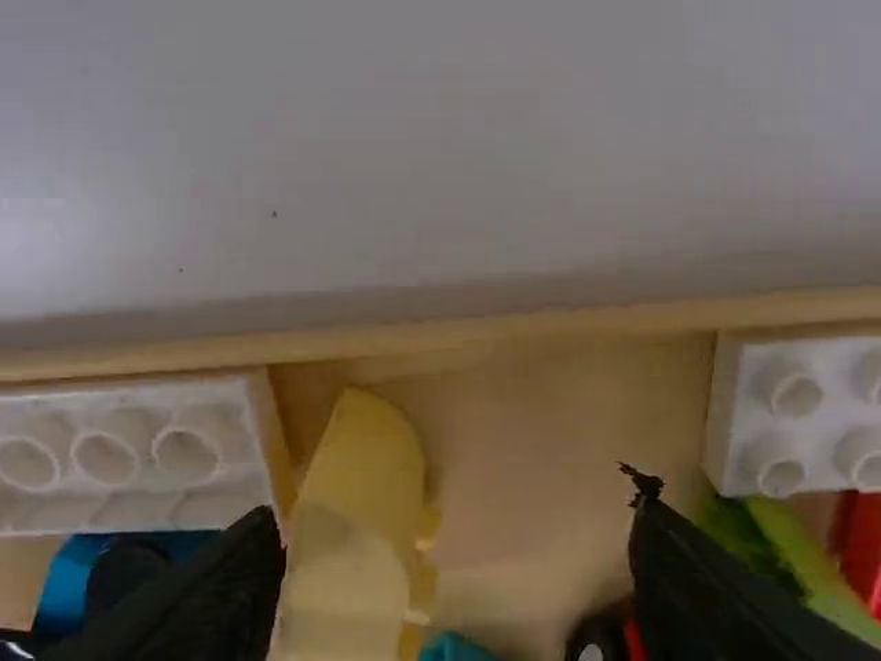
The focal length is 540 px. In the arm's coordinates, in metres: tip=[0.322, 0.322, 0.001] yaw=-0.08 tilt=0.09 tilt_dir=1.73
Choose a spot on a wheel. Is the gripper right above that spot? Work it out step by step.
Wheel: at (598, 639)
Where the gripper would land: (456, 466)
Offset right in the image ≈ 0.031 m
Offset up in the image ≈ -0.042 m
Image right, in the arm's axes = (cos(yaw), sin(yaw)) = (cos(-0.08), sin(-0.08)) = (0.997, -0.080)
Image up, in the arm's axes = (-sin(yaw), cos(yaw)) = (0.080, 0.997)
Move = offset right · image right + offset up · image up = 0.031 · (0.997, -0.080) + (-0.042) · (0.080, 0.997) = (0.028, -0.044) m
Goal = tip + move = (0.322, 0.322) + (0.028, -0.044) = (0.350, 0.278) m
Length of the move = √(0.028² + (-0.044)²) = 0.052 m
Lined up (within 0.02 m)? 0.052 ≥ 0.02, so no
